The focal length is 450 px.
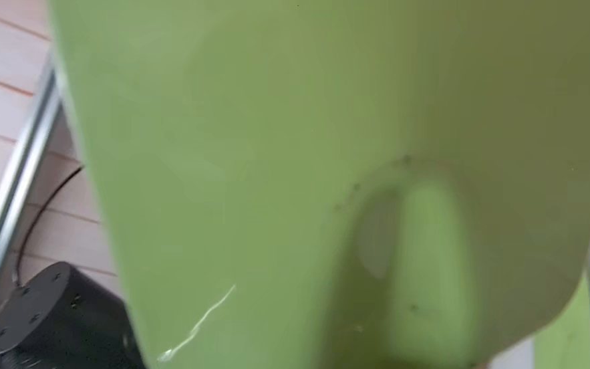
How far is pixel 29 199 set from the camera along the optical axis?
71.1 centimetres

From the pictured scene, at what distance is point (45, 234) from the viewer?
2.380 feet

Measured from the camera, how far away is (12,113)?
0.684 meters

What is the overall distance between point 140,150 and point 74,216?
2.382 ft

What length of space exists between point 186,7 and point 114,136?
0.64 inches

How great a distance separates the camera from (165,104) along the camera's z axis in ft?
0.173

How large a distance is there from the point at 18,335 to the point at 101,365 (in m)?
0.049

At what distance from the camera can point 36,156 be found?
688mm

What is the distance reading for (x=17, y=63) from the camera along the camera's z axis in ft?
2.195

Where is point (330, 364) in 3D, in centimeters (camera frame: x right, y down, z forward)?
(0.6, 2.5, 7.2)

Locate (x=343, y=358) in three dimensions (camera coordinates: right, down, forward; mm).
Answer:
(8, 25, 72)

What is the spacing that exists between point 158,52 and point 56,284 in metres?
0.305

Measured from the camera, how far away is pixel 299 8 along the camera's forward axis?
0.046m

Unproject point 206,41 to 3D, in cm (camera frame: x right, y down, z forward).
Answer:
(-0.9, -1.4, 4.9)

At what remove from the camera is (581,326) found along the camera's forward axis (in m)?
0.236

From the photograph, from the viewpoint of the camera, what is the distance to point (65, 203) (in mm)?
719
